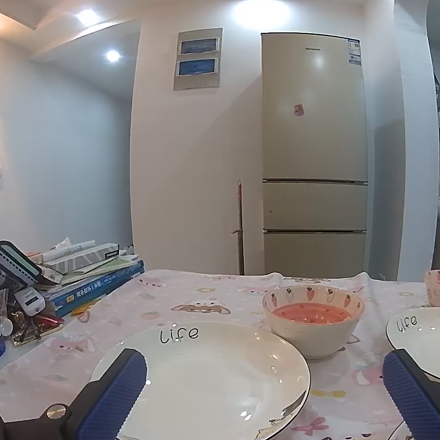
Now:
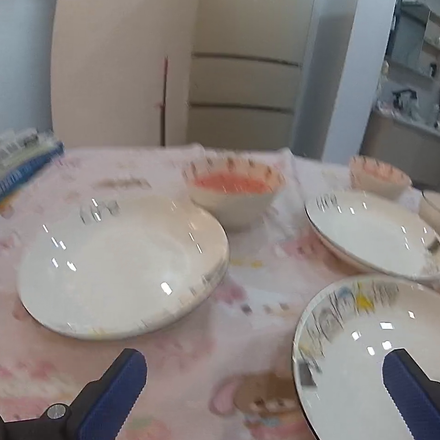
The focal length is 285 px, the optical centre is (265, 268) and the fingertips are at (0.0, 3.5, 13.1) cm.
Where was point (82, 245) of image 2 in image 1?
[159, 363]
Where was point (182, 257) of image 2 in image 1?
[261, 385]
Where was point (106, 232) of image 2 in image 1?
[184, 354]
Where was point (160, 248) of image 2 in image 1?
[238, 376]
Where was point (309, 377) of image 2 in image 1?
out of view
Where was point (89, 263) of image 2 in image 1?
[165, 383]
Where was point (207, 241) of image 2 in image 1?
[288, 372]
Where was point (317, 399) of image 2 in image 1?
out of view
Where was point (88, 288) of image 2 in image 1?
[162, 406]
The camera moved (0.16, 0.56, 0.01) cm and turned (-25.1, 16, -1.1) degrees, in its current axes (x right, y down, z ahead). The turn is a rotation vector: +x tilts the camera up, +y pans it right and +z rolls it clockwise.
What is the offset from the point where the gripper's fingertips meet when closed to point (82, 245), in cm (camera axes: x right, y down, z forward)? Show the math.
Match in image 1: (159, 363)
Lens distortion: too large to triangulate
Estimated depth ≈ 25.1 cm
Right of the camera ≈ -19.1 cm
Down from the camera ≈ -2.4 cm
From the fingertips = (right, down, depth) − fingertips = (-19.1, -2.4, 25.1) − (0.0, 3.5, 13.1) = (-19.1, -5.9, 12.0) cm
Between the fingers? no
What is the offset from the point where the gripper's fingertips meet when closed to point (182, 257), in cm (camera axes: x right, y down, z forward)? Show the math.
Match in image 1: (261, 385)
Lens distortion: small
With the camera's turn undone = (261, 385) rotated by (25.1, -16, 1.1) degrees = (180, 255)
Shift in x = 180 − 182 = -2 px, too small to triangulate
Estimated depth ≈ 26.6 cm
Right of the camera ≈ -8.0 cm
Down from the camera ≈ -1.0 cm
From the fingertips = (right, down, depth) − fingertips = (-8.0, -1.0, 26.6) − (0.0, 3.5, 13.1) = (-8.0, -4.5, 13.5) cm
Between the fingers? no
